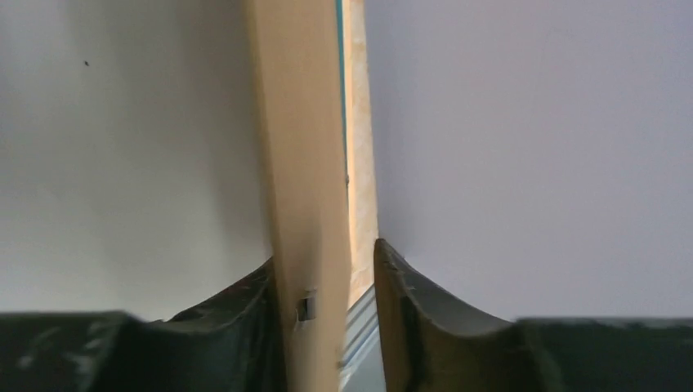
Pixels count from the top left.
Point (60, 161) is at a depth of 185 mm.
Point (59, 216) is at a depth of 188 mm.
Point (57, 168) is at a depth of 185 mm.
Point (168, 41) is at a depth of 227 mm.
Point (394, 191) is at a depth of 550 mm.
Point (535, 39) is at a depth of 388 mm.
